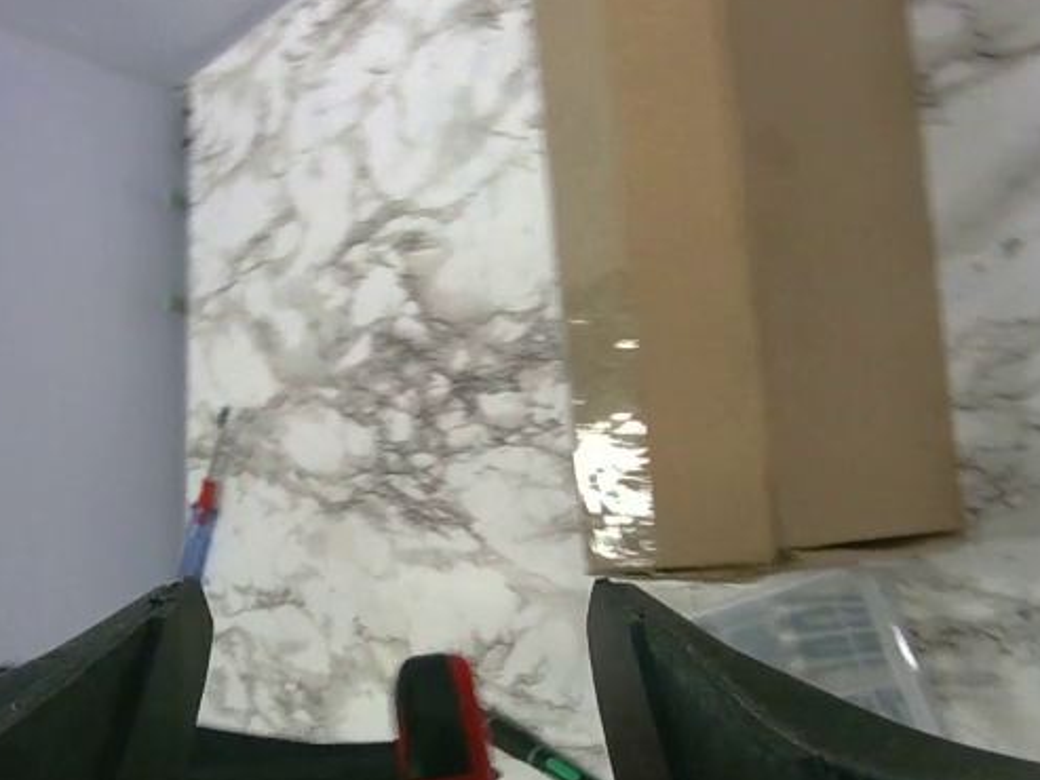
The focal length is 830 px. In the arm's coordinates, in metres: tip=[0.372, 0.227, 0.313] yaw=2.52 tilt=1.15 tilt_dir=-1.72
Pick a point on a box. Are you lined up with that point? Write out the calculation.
Box: pixel (745, 243)
Spot straight below the gripper: (702, 587)
Offset right in the image ≈ 0.020 m
Offset up in the image ≈ 0.091 m
Image right, in the arm's axes = (cos(yaw), sin(yaw)) = (cos(2.52), sin(2.52)) = (-0.813, 0.582)
Image up, in the arm's axes = (-sin(yaw), cos(yaw)) = (-0.582, -0.813)
Move = offset right × image right + offset up × image up = 0.020 × (-0.813, 0.582) + 0.091 × (-0.582, -0.813) = (-0.069, -0.062) m
New position = tip + move = (0.372, 0.227) + (-0.069, -0.062) = (0.303, 0.165) m
Distance to move = √((-0.069)² + (-0.062)²) = 0.093 m
Lined up (within 0.02 m)? 0.093 ≥ 0.02, so no
